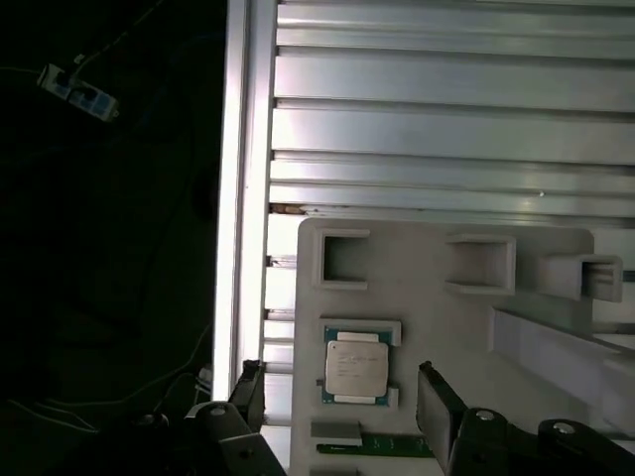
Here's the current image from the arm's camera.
whats closer to the camera pixel (587,86) or pixel (339,231)
pixel (339,231)
whats closer to the camera pixel (95,85) or the cpu at (358,368)
cpu at (358,368)
whats closer to the camera the grey fixture plate at (428,297) or pixel (177,227)
grey fixture plate at (428,297)
What distance is pixel (482,406) from the camera at in metres? Leave out the unit.
0.286
From this vantage point, how far off is pixel (519,60) in metres? Leave out the unit.
0.292
